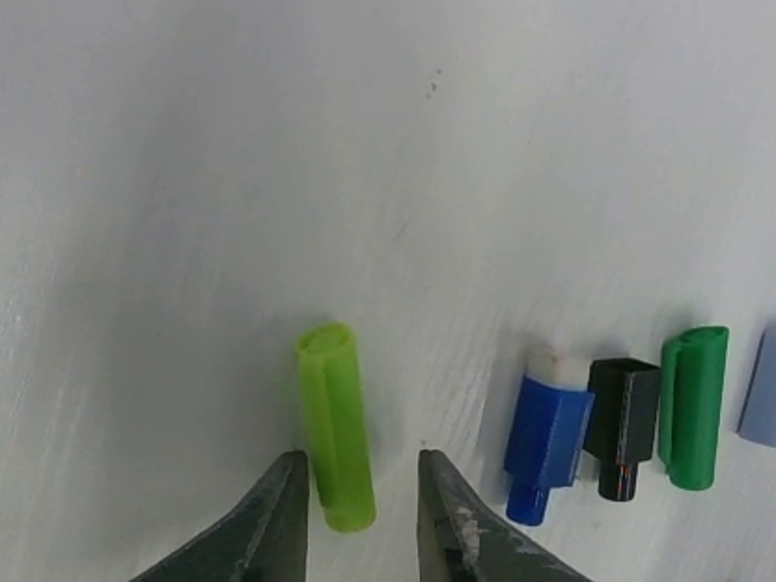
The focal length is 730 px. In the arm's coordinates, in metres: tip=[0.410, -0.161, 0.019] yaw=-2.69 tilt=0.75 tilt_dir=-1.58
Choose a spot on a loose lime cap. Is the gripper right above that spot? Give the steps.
Loose lime cap: at (338, 424)
Spot straight below the gripper: (359, 465)
Error right in the picture ≈ -0.006 m
Error up in the picture ≈ 0.011 m
Picture right, in the arm's axes = (cos(yaw), sin(yaw)) = (cos(-2.69), sin(-2.69)) = (-0.900, -0.436)
Picture up, in the arm's axes = (-sin(yaw), cos(yaw)) = (0.436, -0.900)
Move = error right × picture right + error up × picture up = -0.006 × (-0.900, -0.436) + 0.011 × (0.436, -0.900) = (0.010, -0.007) m
Goal = tip + move = (0.410, -0.161) + (0.010, -0.007) = (0.420, -0.168) m
Distance to move = √(0.010² + (-0.007)²) = 0.012 m
Lined up (within 0.02 m)? 0.012 < 0.02, so yes
